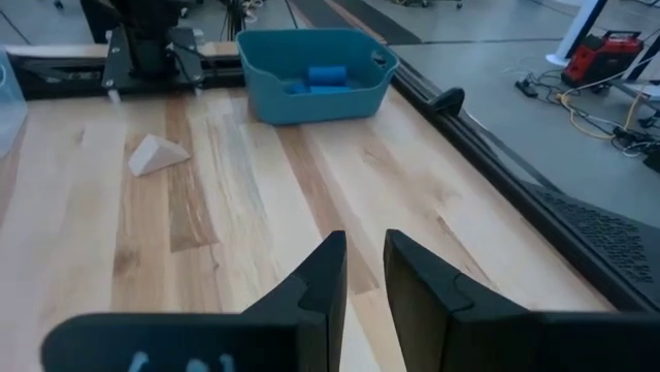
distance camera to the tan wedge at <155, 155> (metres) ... 0.35
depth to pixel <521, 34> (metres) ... 3.57
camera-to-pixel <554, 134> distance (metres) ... 2.19
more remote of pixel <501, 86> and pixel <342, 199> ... pixel <501, 86>
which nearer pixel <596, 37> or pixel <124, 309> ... pixel <124, 309>
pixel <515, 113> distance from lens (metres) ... 2.35
